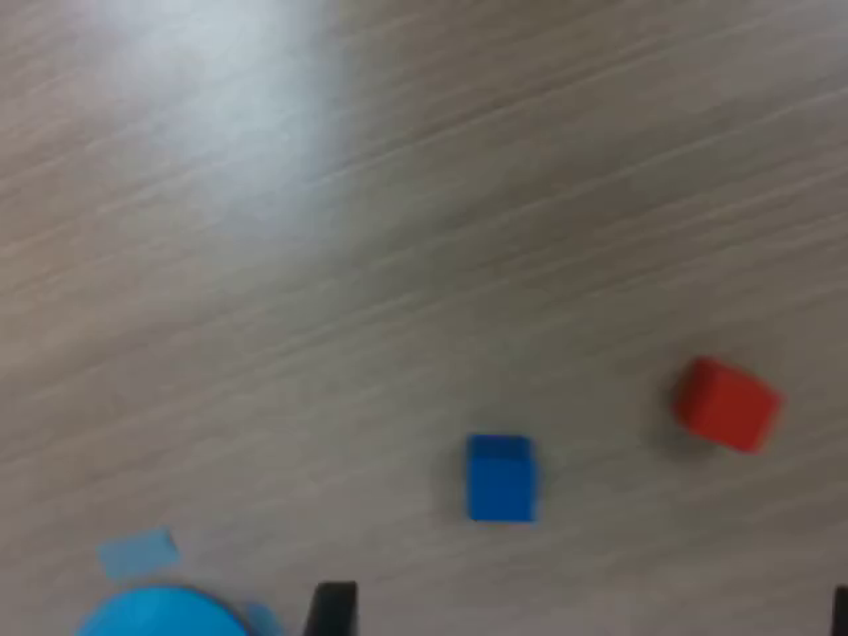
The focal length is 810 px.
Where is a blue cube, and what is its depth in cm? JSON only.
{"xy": [501, 480], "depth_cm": 30.5}
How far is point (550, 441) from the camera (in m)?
0.327
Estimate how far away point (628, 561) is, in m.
0.334
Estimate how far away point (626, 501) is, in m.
0.330
